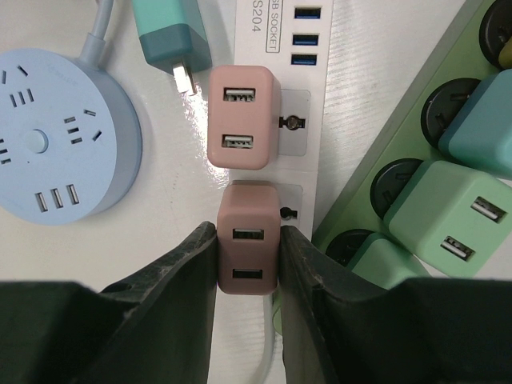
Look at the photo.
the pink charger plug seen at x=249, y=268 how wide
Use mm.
25 millimetres
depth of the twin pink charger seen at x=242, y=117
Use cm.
11.9 centimetres
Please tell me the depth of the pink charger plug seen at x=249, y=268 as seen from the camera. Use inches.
5.1 inches
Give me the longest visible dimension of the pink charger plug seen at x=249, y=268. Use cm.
5.0 centimetres
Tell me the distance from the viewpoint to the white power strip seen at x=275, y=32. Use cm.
14.9 centimetres
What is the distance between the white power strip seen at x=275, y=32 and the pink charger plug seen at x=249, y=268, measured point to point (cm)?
10.9 centimetres
